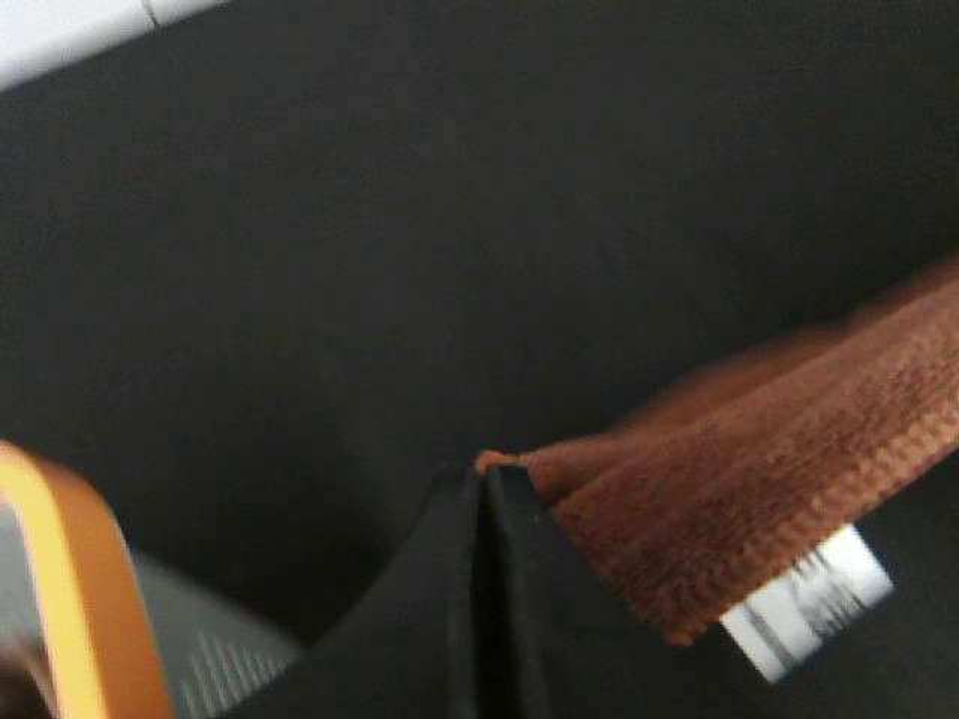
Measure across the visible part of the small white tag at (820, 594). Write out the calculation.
Real span ≈ 6.8 cm
Endpoints: (744, 653), (873, 555)
Apparent span = sqrt((873 - 744)^2 + (653 - 555)^2) = 162 px
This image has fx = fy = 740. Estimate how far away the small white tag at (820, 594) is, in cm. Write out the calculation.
Distance from the camera = focal length * real span / apparent span = 740 * 6.8 / 162 = 31.1 cm
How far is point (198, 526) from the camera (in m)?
0.39
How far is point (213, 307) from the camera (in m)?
0.48
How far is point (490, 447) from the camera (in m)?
0.38
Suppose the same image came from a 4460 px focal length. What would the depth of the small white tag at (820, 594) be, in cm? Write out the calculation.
Distance from the camera = focal length * real span / apparent span = 4460 * 6.8 / 162 = 187.2 cm
